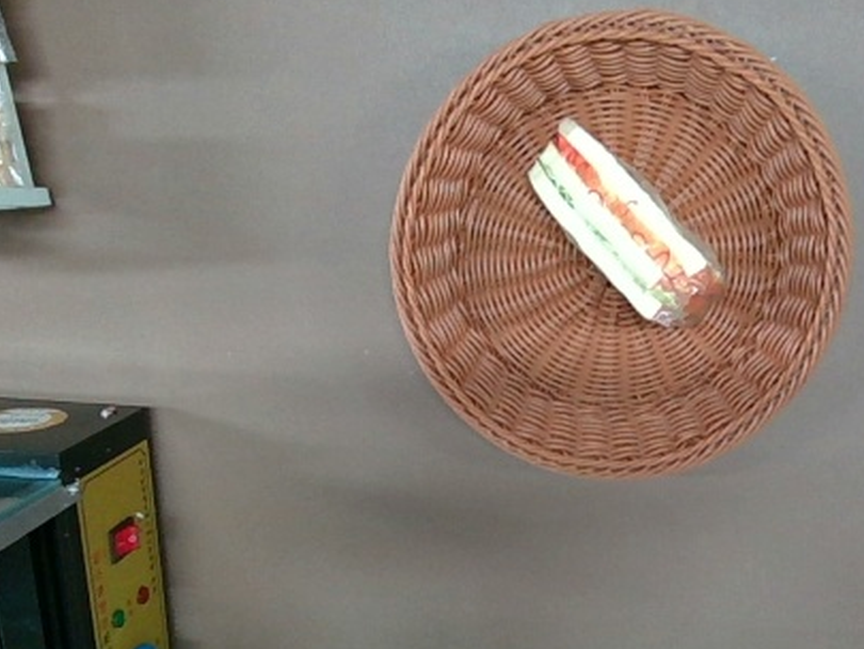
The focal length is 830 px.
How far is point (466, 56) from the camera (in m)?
0.550
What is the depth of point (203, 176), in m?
0.583
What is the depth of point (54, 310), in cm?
61.9
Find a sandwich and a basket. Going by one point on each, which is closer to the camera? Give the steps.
Sandwich: at (621, 225), depth ≈ 47.9 cm
Basket: at (491, 368), depth ≈ 59.3 cm
Comparison: 47.9 < 59.3
Closer: sandwich
